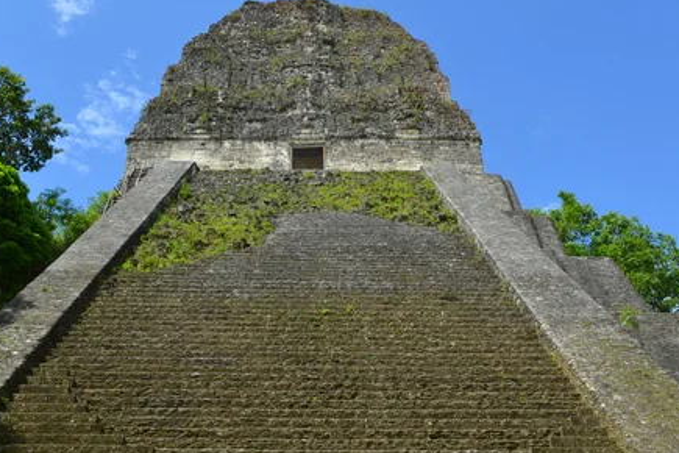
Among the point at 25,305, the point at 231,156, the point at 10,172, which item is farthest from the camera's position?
the point at 231,156

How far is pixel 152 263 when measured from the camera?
8.97m

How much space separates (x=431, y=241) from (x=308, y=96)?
7832 millimetres

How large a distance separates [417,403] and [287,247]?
4.37 metres

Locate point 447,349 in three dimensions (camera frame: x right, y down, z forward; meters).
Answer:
(1.03, 1.18, 6.79)

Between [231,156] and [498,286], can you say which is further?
[231,156]

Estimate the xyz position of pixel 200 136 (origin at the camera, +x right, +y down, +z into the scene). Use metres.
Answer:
(-3.06, -1.97, 15.62)

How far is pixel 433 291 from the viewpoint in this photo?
827 centimetres

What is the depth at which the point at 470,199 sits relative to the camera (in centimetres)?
1201

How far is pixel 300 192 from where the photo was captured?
12.8m

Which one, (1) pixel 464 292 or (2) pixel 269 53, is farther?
(2) pixel 269 53

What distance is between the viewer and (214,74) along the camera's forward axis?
1763 cm

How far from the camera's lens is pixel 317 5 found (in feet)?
66.4

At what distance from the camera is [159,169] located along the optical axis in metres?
13.7

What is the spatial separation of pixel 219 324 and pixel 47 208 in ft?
48.9

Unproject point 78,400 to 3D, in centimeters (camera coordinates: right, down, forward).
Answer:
(-210, 140, 559)

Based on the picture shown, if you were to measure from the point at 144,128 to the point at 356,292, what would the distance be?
932 cm

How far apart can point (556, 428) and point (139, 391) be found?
3371 mm

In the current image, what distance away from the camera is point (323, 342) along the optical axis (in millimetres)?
6894

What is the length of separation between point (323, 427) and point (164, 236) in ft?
18.1

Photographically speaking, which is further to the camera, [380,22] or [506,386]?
[380,22]

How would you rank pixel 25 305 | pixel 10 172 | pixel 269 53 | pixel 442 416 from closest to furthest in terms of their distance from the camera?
pixel 442 416, pixel 25 305, pixel 10 172, pixel 269 53

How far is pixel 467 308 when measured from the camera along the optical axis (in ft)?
25.7
